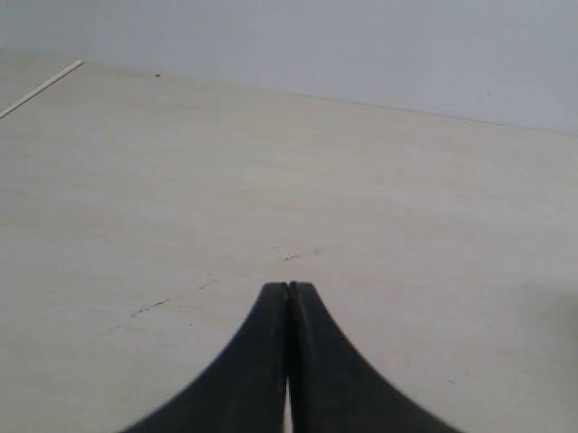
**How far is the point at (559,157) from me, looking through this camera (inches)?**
Around 23.4 in.

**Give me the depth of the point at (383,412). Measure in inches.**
It's about 2.5 in away.

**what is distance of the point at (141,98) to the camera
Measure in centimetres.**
The camera is 60.4 cm from the point at (141,98).

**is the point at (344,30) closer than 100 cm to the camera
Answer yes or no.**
Yes.

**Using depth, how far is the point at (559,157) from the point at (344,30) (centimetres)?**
My estimate is 33.0 cm.

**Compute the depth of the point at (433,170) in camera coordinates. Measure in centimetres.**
I'd estimate 53.1 cm.

